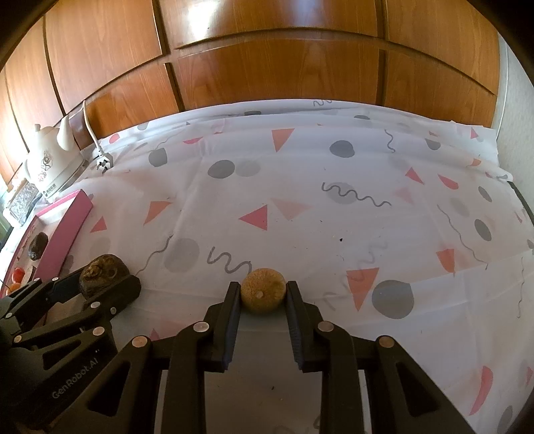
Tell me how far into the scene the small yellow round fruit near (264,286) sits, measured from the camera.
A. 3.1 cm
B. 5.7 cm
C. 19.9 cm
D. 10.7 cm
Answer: D
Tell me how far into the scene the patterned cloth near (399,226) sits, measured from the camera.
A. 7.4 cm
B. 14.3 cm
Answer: B
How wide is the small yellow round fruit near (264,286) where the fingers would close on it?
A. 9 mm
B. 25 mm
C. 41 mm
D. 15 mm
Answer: B
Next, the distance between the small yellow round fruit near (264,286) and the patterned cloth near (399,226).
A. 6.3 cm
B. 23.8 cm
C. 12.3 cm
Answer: C
